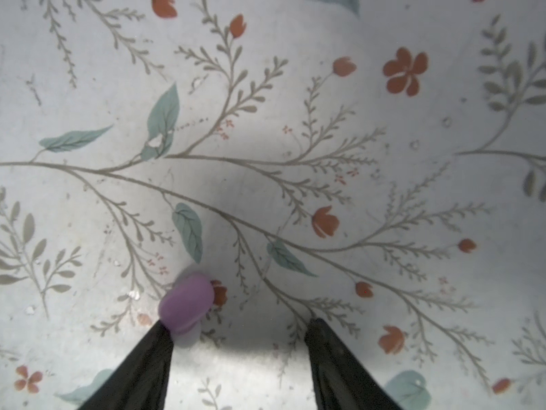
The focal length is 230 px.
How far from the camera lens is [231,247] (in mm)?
91

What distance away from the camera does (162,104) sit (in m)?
0.081

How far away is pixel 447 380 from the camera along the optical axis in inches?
4.28

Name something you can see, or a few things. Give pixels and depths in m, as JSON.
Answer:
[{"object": "blurred pinkish-lavender bud", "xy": [187, 303], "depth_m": 0.083}]

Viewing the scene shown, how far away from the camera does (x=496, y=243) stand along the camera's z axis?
104 mm

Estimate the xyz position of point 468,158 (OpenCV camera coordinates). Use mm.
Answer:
(74, -17, 98)

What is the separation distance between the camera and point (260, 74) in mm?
85

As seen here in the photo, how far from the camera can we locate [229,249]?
91 millimetres

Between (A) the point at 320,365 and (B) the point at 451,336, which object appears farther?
(B) the point at 451,336

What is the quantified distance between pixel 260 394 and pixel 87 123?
0.125 m

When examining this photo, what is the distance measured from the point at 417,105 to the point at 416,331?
0.084m

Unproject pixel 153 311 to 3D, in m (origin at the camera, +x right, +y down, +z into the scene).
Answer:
(-0.050, 0.041, 0.090)

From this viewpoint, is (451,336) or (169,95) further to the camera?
(451,336)

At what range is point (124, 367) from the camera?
2.50 inches

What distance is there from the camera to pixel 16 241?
0.262ft

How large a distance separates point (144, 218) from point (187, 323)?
4.1 centimetres

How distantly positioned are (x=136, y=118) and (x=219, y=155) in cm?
3.4
